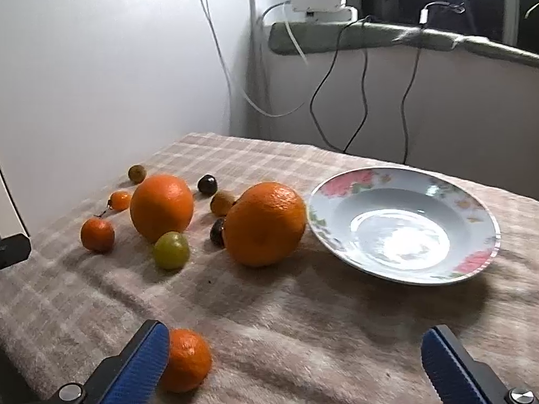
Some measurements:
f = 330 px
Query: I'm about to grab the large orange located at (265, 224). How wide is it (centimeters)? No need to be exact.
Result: 7 centimeters.
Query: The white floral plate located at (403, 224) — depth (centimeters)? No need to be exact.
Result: 31 centimeters.
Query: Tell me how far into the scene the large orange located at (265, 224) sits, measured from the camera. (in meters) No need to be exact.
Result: 0.24 meters.
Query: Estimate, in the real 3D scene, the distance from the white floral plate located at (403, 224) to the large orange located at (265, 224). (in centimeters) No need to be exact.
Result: 14 centimeters.
